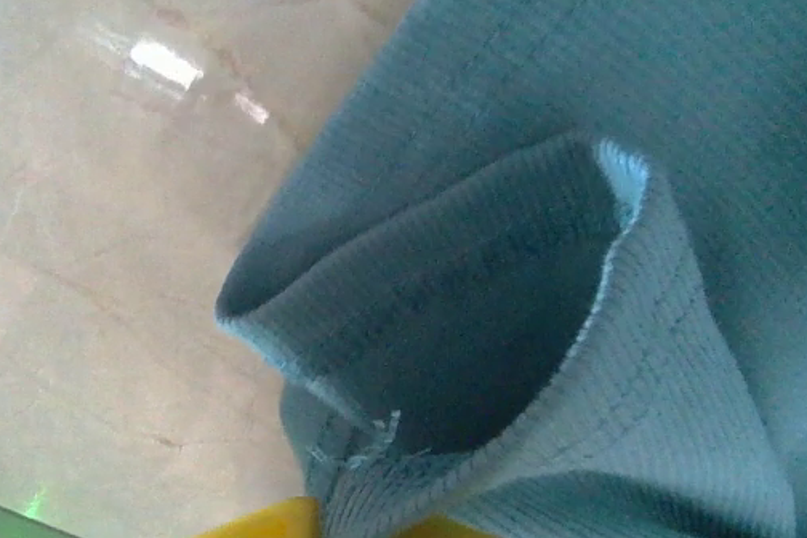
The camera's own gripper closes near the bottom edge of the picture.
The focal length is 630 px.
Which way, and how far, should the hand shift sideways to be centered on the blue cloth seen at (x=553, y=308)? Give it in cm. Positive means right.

3.6

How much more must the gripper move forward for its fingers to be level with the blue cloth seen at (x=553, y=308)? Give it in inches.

1.0

